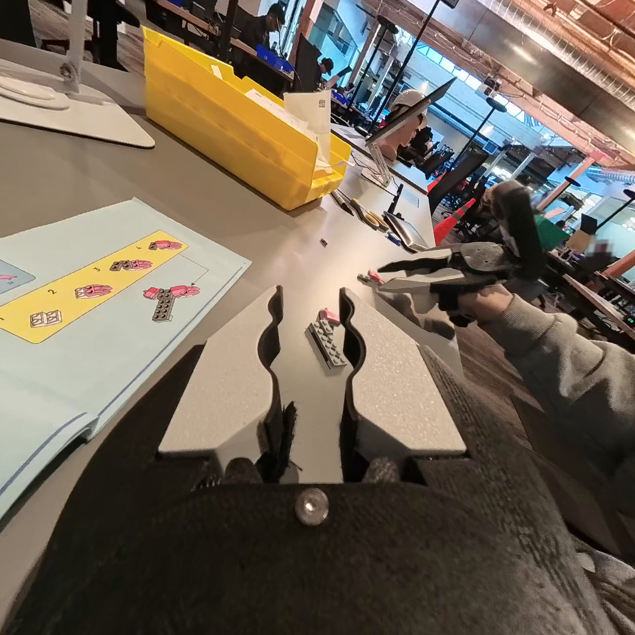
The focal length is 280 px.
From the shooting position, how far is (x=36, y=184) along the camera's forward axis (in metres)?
0.218

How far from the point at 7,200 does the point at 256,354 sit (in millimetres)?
244

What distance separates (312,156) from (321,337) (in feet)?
0.872

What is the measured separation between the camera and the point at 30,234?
7.22 inches

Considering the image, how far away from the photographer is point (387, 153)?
1.907 m

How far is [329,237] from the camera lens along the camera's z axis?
0.438 meters

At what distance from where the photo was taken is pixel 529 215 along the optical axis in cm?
29.3

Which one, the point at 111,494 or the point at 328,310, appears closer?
the point at 111,494

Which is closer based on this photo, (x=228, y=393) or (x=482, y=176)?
(x=228, y=393)

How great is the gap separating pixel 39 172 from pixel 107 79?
1.235 feet

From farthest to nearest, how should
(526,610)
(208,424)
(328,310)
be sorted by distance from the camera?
1. (328,310)
2. (208,424)
3. (526,610)

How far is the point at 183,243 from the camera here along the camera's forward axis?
0.833ft

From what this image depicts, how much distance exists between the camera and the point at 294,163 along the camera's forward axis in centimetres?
38.4

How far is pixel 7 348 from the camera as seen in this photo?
13.3cm

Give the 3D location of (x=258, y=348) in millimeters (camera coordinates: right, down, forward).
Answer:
(-20, 10, 93)

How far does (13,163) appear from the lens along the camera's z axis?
22.2 cm

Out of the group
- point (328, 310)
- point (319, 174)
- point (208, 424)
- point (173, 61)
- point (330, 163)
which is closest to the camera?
point (208, 424)

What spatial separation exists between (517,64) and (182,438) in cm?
664.3

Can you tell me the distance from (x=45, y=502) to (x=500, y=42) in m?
6.635

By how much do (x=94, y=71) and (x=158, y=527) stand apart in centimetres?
69.7

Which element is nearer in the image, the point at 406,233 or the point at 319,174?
the point at 319,174

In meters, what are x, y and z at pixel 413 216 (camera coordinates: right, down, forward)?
(0.344, -0.360, 0.990)

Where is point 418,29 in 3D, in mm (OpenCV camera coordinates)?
(1818, -5169, 4988)
